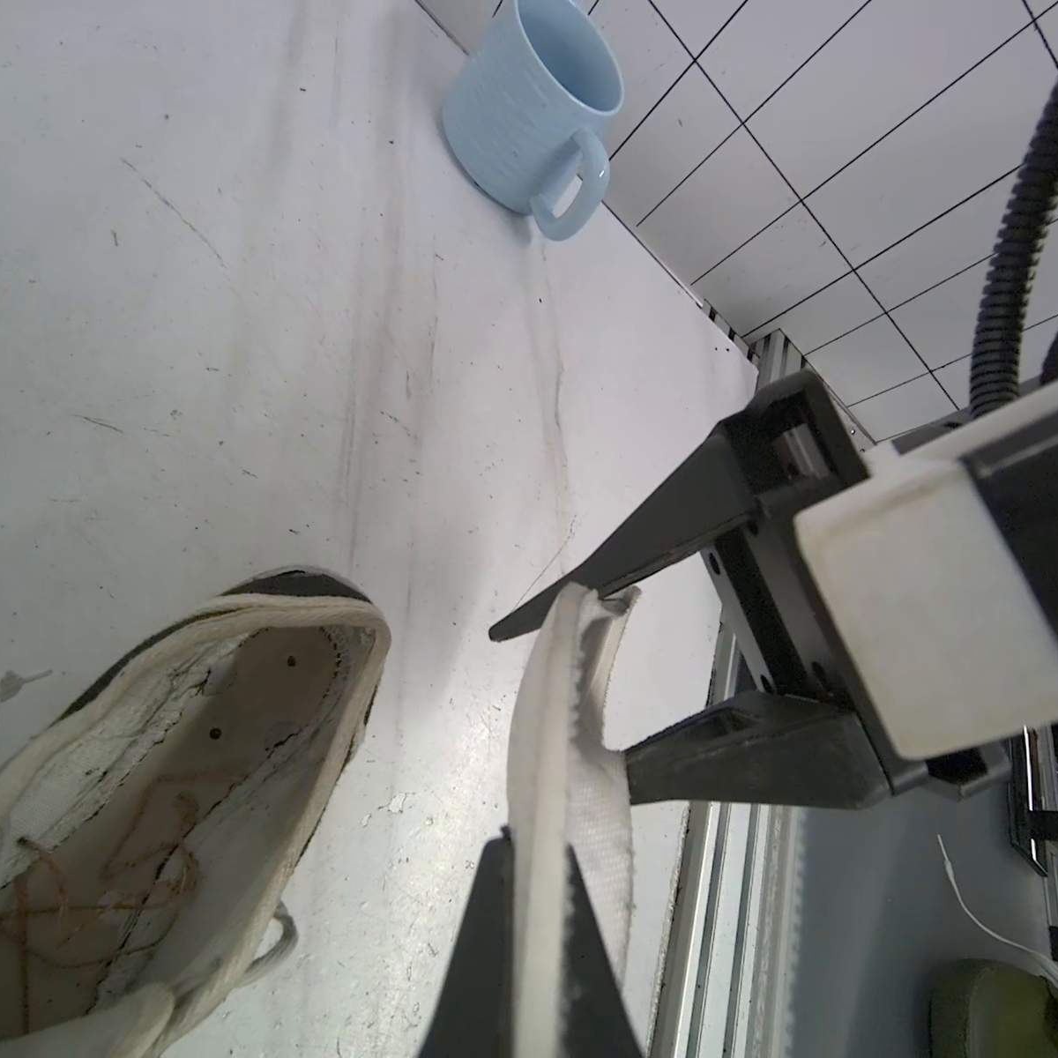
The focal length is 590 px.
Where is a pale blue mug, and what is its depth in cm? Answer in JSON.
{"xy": [534, 93], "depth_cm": 35.0}
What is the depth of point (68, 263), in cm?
25.3
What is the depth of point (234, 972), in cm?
15.1
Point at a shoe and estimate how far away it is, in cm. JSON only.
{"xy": [64, 923], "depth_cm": 18.9}
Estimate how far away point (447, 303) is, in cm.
36.8
